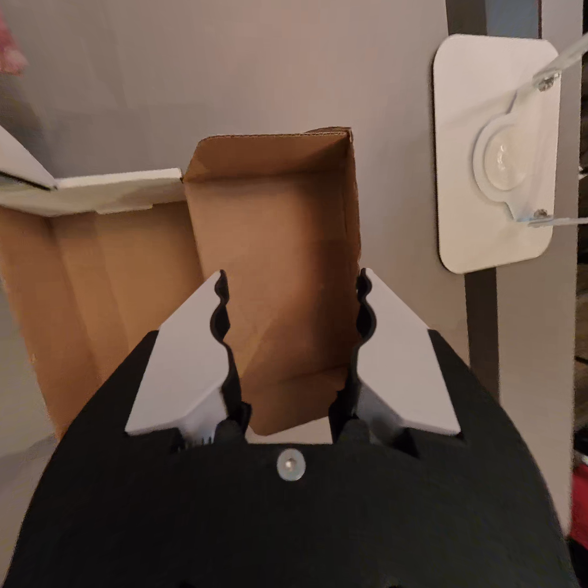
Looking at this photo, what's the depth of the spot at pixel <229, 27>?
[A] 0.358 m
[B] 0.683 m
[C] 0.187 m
[C]

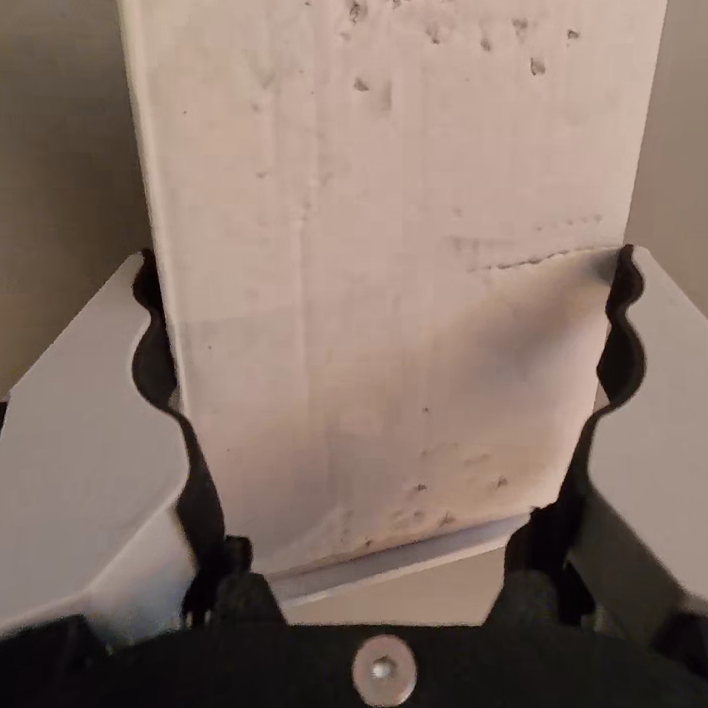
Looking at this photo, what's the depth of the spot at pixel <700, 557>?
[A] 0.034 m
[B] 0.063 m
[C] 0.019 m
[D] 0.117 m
[B]

